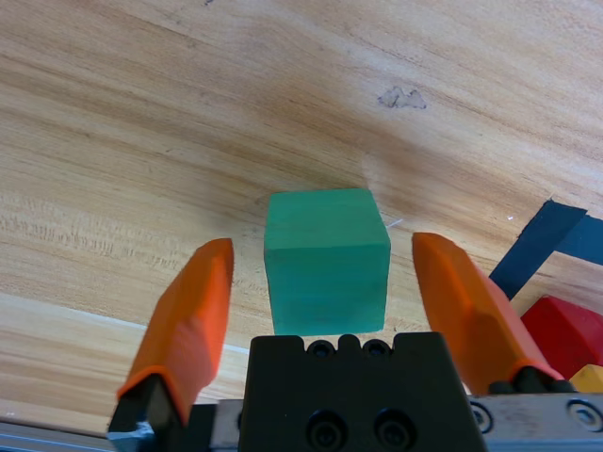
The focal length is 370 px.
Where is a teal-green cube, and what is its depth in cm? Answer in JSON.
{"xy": [327, 247], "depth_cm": 11.3}
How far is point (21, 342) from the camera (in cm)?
19.5
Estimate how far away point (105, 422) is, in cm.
23.6
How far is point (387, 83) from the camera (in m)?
0.128
